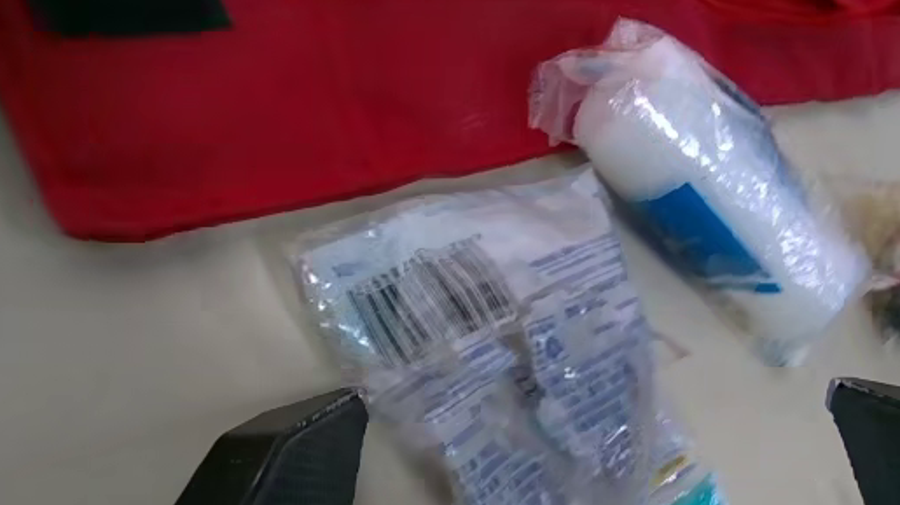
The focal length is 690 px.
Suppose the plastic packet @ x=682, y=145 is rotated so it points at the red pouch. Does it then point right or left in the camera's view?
left
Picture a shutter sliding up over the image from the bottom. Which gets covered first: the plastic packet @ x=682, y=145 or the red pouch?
the plastic packet
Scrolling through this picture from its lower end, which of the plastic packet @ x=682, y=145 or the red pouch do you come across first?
the plastic packet
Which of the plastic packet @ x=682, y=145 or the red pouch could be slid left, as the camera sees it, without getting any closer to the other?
the red pouch
